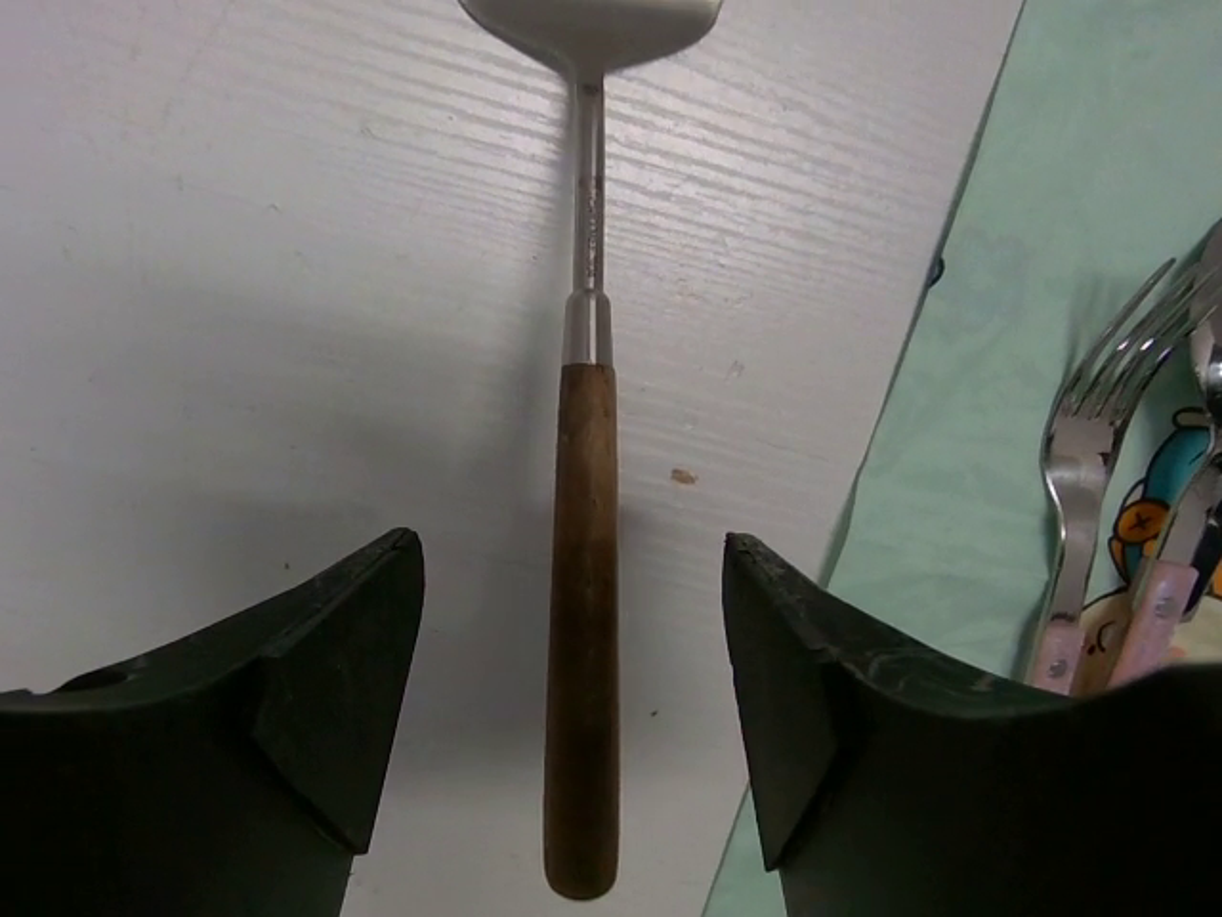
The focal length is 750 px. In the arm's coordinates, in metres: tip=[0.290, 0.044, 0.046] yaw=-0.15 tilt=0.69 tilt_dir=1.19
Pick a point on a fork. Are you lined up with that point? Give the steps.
Fork: pixel (1100, 392)
Spot straight below the gripper: (569, 550)
Error right in the picture ≈ 0.145 m
Error up in the picture ≈ 0.025 m
Picture right, in the arm's axes = (cos(yaw), sin(yaw)) = (cos(-0.15), sin(-0.15)) = (0.989, -0.149)
Picture up, in the arm's axes = (-sin(yaw), cos(yaw)) = (0.149, 0.989)
Move = error right × picture right + error up × picture up = 0.145 × (0.989, -0.149) + 0.025 × (0.149, 0.989) = (0.147, 0.003) m
New position = tip + move = (0.290, 0.044) + (0.147, 0.003) = (0.437, 0.047) m
Length of the move = √(0.147² + 0.003²) = 0.147 m
Lined up (within 0.02 m)? 0.147 ≥ 0.02, so no
